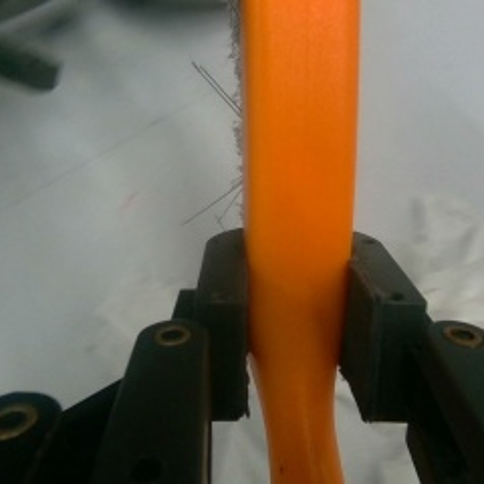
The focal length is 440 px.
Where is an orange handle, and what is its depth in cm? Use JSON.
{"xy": [297, 33], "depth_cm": 7.9}
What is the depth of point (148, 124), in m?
0.274
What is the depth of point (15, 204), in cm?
26.5
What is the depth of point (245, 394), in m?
0.080
